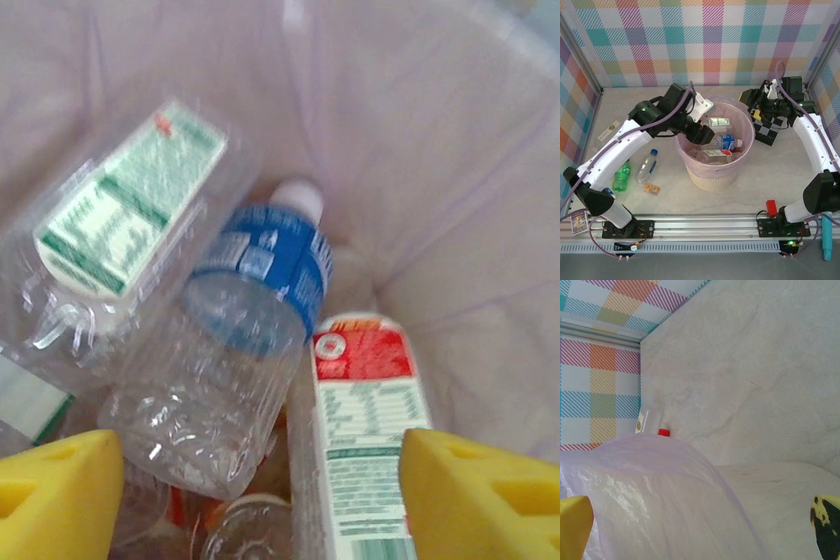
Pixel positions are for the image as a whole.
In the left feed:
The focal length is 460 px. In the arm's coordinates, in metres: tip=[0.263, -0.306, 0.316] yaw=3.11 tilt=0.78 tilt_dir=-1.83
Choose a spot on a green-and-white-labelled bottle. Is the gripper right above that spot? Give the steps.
Green-and-white-labelled bottle: at (124, 205)
Where the gripper would land: (210, 441)
Error right in the picture ≈ -0.034 m
Error up in the picture ≈ 0.074 m
Picture right, in the arm's axes = (cos(yaw), sin(yaw)) = (cos(3.11), sin(3.11)) = (-1.000, 0.032)
Picture up, in the arm's axes = (-sin(yaw), cos(yaw)) = (-0.032, -1.000)
Move = error right × picture right + error up × picture up = -0.034 × (-1.000, 0.032) + 0.074 × (-0.032, -1.000) = (0.032, -0.075) m
New position = tip + move = (0.263, -0.306) + (0.032, -0.075) = (0.295, -0.381) m
Length of the move = √(0.032² + (-0.075)²) = 0.082 m
Lined up (within 0.02 m)? 0.082 ≥ 0.02, so no
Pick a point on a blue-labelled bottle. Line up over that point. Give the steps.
Blue-labelled bottle: at (264, 263)
Where the gripper would land: (210, 441)
Error right in the picture ≈ 0.021 m
Error up in the picture ≈ 0.071 m
Picture right, in the arm's axes = (cos(yaw), sin(yaw)) = (cos(3.11), sin(3.11)) = (-1.000, 0.032)
Picture up, in the arm's axes = (-sin(yaw), cos(yaw)) = (-0.032, -1.000)
Move = error right × picture right + error up × picture up = 0.021 × (-1.000, 0.032) + 0.071 × (-0.032, -1.000) = (-0.023, -0.070) m
New position = tip + move = (0.263, -0.306) + (-0.023, -0.070) = (0.240, -0.376) m
Length of the move = √((-0.023)² + (-0.070)²) = 0.074 m
Lined up before moving (within 0.02 m)? 0.074 ≥ 0.02, so no
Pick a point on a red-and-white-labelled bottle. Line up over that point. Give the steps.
Red-and-white-labelled bottle: at (363, 397)
Where the gripper would land: (210, 441)
Error right in the picture ≈ 0.062 m
Error up in the picture ≈ 0.016 m
Picture right, in the arm's axes = (cos(yaw), sin(yaw)) = (cos(3.11), sin(3.11)) = (-1.000, 0.032)
Picture up, in the arm's axes = (-sin(yaw), cos(yaw)) = (-0.032, -1.000)
Move = error right × picture right + error up × picture up = 0.062 × (-1.000, 0.032) + 0.016 × (-0.032, -1.000) = (-0.063, -0.014) m
New position = tip + move = (0.263, -0.306) + (-0.063, -0.014) = (0.200, -0.320) m
Length of the move = √((-0.063)² + (-0.014)²) = 0.065 m
Lined up before moving (within 0.02 m)? 0.065 ≥ 0.02, so no
